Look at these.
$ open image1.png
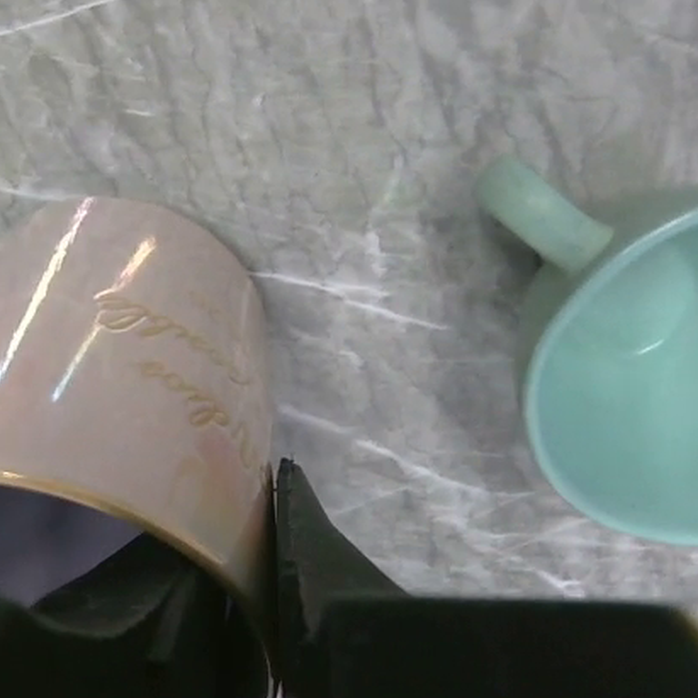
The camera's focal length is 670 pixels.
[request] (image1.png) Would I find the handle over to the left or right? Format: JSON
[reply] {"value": "right"}
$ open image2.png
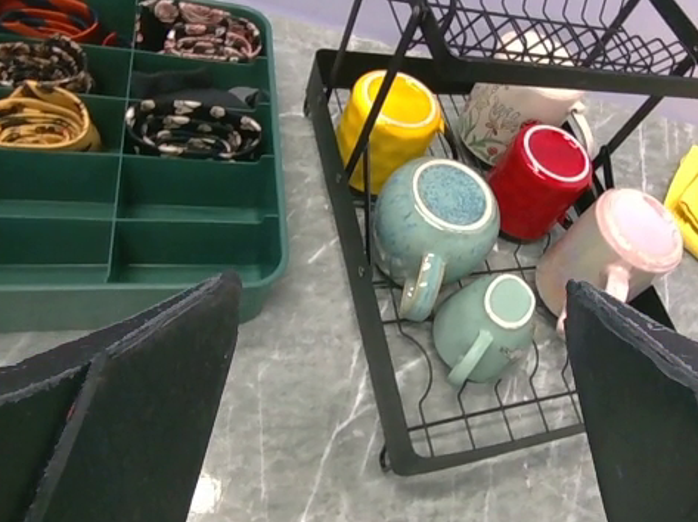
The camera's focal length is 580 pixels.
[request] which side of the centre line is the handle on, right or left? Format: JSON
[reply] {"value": "right"}
